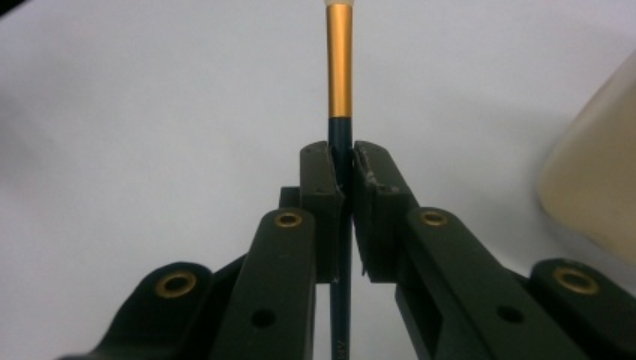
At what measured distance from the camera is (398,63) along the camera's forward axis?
0.771ft

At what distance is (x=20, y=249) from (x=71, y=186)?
47mm

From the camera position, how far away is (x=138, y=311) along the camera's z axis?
0.176 feet

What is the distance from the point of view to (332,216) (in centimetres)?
8.0

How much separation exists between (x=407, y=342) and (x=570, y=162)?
0.113 meters

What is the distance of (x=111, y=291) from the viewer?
0.185 meters

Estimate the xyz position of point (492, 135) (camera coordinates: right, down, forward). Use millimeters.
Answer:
(108, -28, 198)

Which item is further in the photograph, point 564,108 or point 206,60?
point 206,60

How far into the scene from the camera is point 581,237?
16.5 cm

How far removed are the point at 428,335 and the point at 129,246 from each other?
0.188m

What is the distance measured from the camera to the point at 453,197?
0.604 ft

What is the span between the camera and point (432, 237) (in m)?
0.069

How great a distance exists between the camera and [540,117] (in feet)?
0.653

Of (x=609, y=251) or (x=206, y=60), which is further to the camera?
(x=206, y=60)

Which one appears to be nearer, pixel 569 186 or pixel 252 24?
pixel 569 186

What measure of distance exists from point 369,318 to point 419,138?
11.1 centimetres

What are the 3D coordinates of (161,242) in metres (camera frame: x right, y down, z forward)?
(-0.094, 0.037, 0.195)
